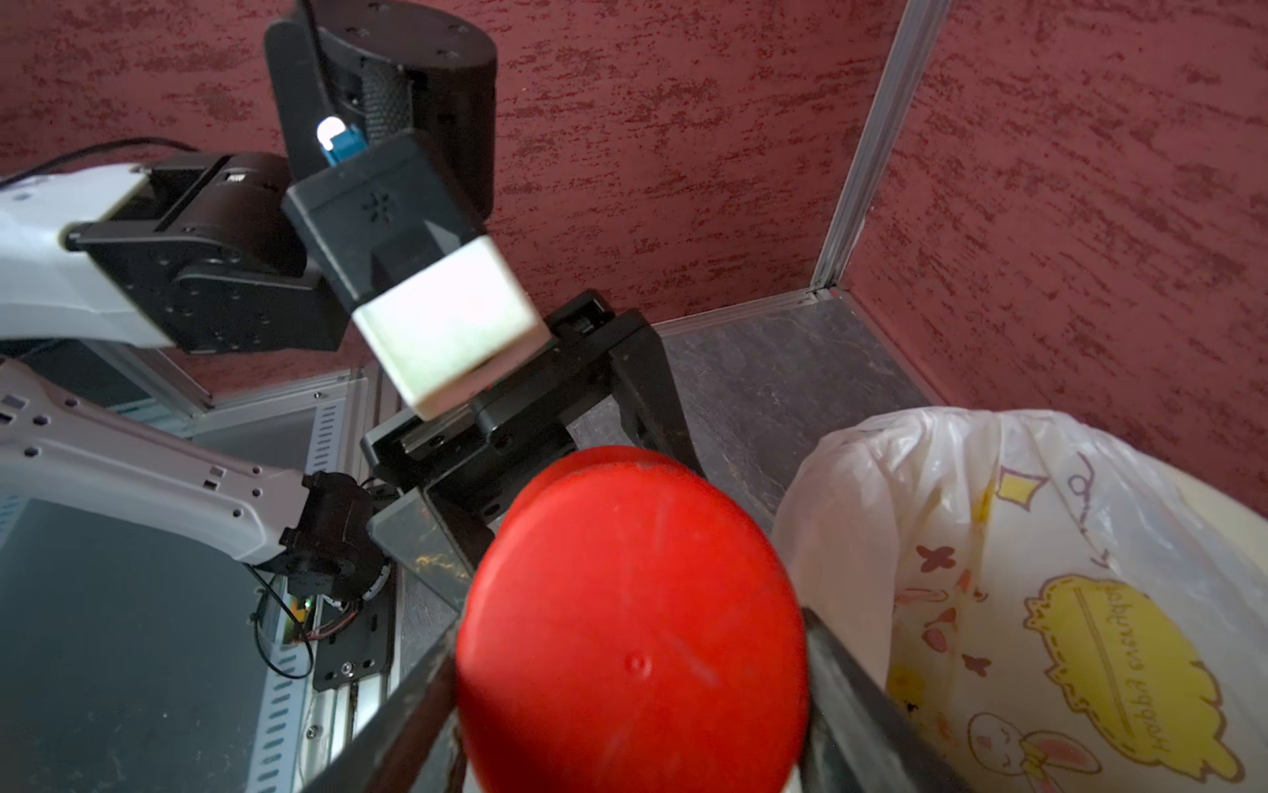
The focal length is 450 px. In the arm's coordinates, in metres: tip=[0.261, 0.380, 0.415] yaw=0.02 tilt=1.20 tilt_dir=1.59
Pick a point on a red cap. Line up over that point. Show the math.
Red cap: pixel (631, 637)
Where the gripper would land: (629, 642)
Offset right in the image ≈ 0.001 m
Offset up in the image ≈ -0.005 m
Image right, in the arm's axes = (cos(yaw), sin(yaw)) = (cos(0.02), sin(0.02)) = (1.000, 0.020)
Image up, in the arm's axes = (-sin(yaw), cos(yaw)) = (-0.020, 1.000)
Move = offset right × image right + offset up × image up = 0.001 × (1.000, 0.020) + (-0.005) × (-0.020, 1.000) = (0.001, -0.005) m
Goal = tip + move = (0.261, 0.380) + (0.001, -0.005) = (0.262, 0.375) m
Length of the move = √(0.001² + (-0.005)²) = 0.005 m
Already lined up (within 0.02 m)? 0.005 < 0.02, so yes
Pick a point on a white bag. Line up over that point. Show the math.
White bag: pixel (997, 552)
Where the gripper would land: (629, 642)
Offset right in the image ≈ 0.210 m
Offset up in the image ≈ 0.082 m
Image right, in the arm's axes = (cos(yaw), sin(yaw)) = (cos(0.02), sin(0.02)) = (1.000, 0.020)
Image up, in the arm's axes = (-sin(yaw), cos(yaw)) = (-0.020, 1.000)
Move = offset right × image right + offset up × image up = 0.210 × (1.000, 0.020) + 0.082 × (-0.020, 1.000) = (0.208, 0.086) m
Goal = tip + move = (0.261, 0.380) + (0.208, 0.086) = (0.469, 0.466) m
Length of the move = √(0.208² + 0.086²) = 0.225 m
Already lined up (within 0.02 m)? 0.225 ≥ 0.02, so no
